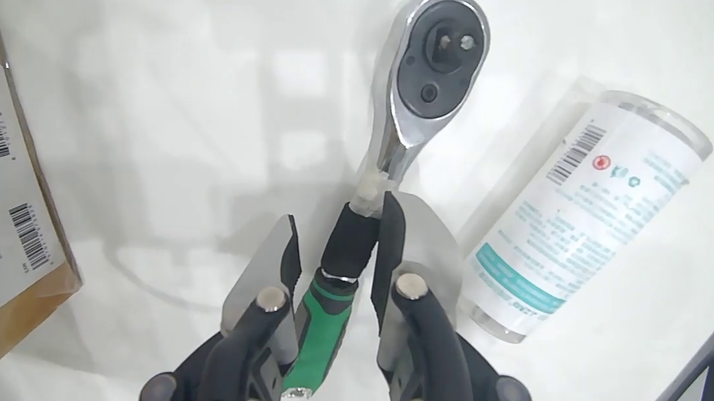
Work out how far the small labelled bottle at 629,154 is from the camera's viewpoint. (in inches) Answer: It's roughly 4 in from the lens.
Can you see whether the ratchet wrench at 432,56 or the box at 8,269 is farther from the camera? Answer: The more distant is the box.
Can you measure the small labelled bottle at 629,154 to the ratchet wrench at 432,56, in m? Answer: It's about 0.07 m.
